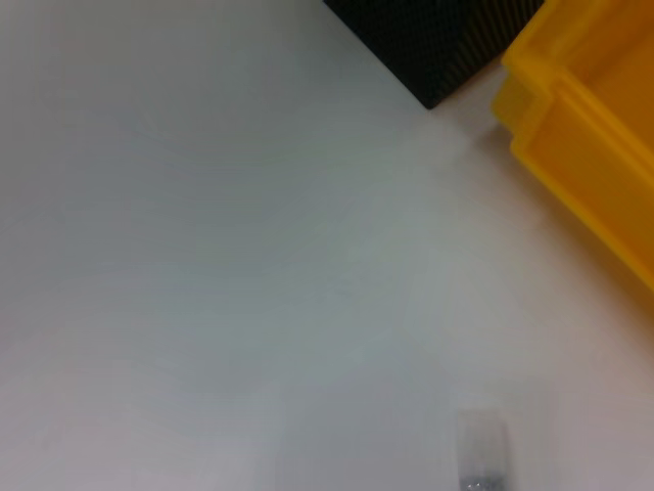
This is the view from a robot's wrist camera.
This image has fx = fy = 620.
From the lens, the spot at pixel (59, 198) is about 20.7cm away.
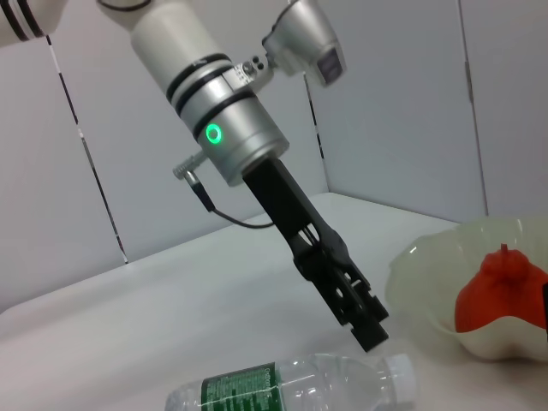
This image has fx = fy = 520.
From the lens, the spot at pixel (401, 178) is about 79.7cm away.
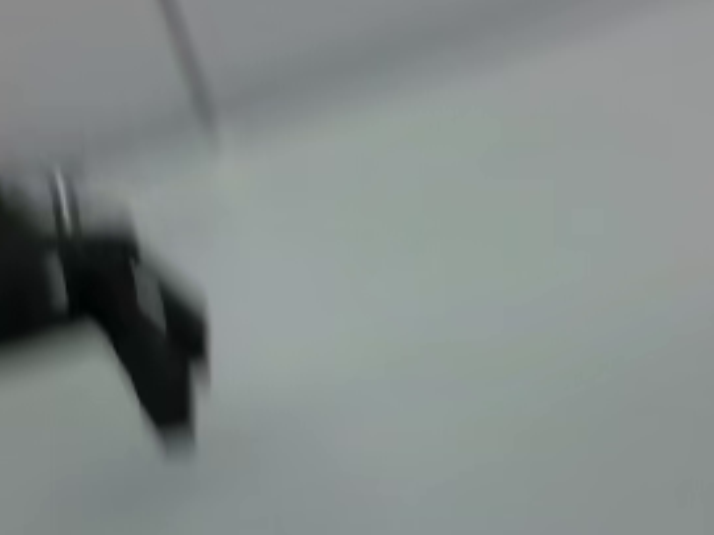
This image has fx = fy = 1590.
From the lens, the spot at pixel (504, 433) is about 60.6cm away.
